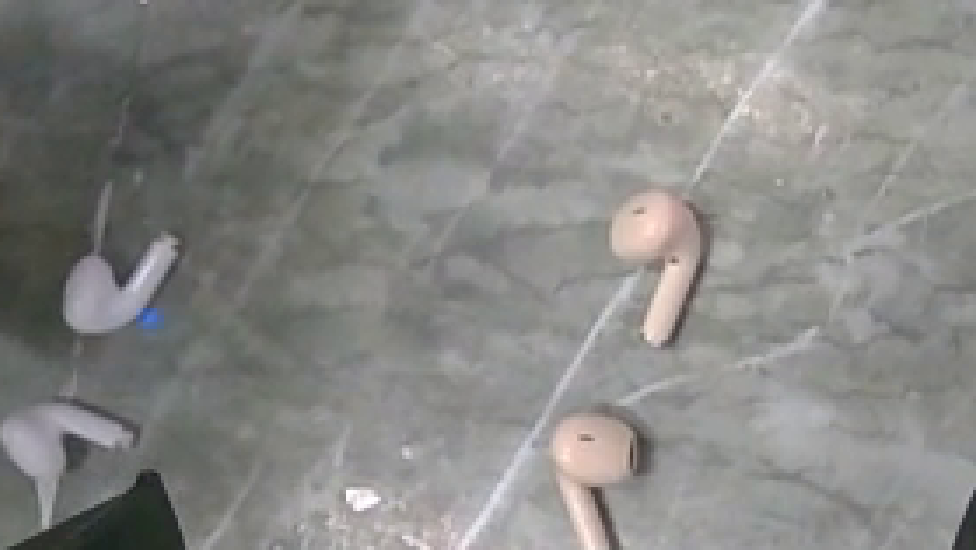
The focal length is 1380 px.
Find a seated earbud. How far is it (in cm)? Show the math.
Position in the image: (99, 303)
Opposite edges: (64, 304), (169, 276)
Size in the image = √((169 - 64)² + (304 - 276)²) = 109 px
Real size ≈ 2.5 cm
Distance from the camera = focal length · real size / size in the image = 1380 · 2.5 / 109 = 31.7 cm
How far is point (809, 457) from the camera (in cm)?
28.1
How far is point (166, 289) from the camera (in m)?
0.33
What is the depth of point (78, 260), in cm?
33.7
